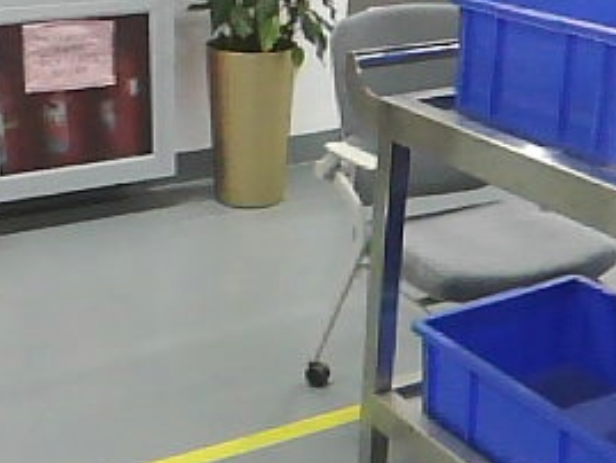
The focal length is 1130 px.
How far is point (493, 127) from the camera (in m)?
1.62
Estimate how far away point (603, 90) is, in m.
1.44
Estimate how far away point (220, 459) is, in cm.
243.4
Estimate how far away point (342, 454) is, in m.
2.52
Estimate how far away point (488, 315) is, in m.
1.84
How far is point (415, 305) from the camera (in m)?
2.29
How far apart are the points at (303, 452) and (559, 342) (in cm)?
71.9
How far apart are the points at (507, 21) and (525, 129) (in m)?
0.15
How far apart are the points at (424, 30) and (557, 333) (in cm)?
94.2
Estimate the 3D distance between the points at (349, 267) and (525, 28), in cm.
93.5
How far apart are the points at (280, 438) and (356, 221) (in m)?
0.50
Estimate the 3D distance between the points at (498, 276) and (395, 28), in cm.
65.2
